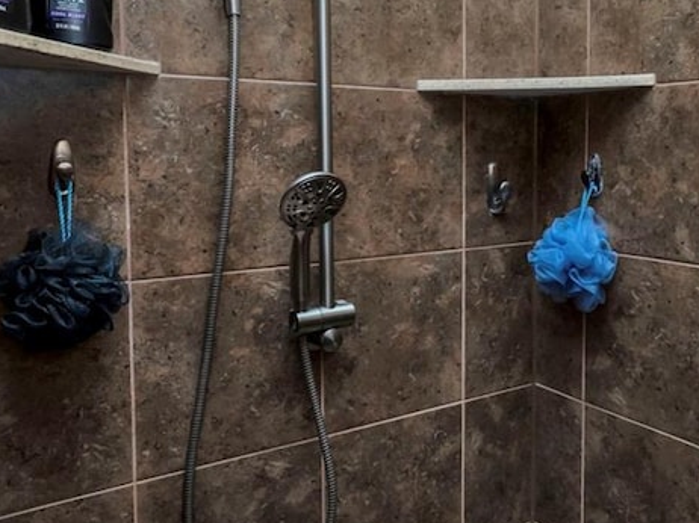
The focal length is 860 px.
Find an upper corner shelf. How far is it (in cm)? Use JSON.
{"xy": [537, 86], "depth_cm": 147.0}
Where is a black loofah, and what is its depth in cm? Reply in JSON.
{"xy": [61, 289], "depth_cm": 111.9}
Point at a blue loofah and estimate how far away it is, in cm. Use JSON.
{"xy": [575, 259], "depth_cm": 152.1}
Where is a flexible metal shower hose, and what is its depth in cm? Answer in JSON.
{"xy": [206, 380], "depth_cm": 130.3}
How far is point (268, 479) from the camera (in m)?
1.42
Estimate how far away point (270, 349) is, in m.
1.41
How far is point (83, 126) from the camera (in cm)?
122.1
